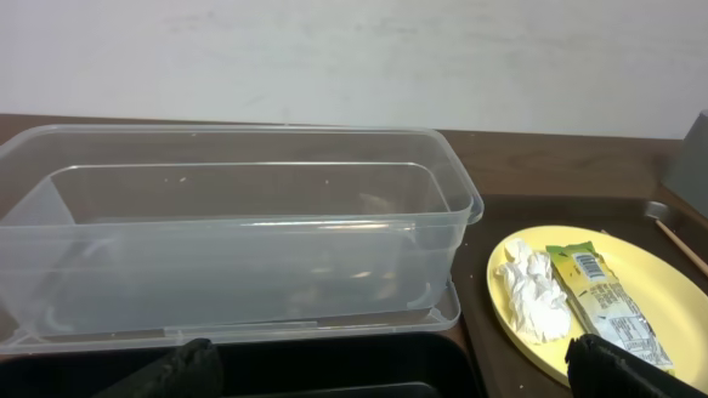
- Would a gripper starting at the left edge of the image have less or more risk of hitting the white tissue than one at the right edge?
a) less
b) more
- a) less
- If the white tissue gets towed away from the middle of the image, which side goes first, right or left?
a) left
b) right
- b) right
